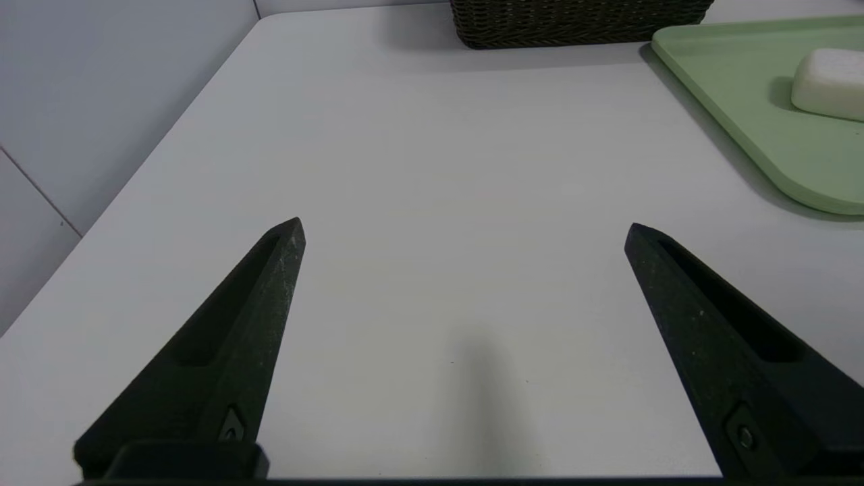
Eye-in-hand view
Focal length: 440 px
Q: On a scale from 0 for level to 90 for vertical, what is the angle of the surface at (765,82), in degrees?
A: 0 deg
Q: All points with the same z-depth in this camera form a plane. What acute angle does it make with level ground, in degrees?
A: 45 deg
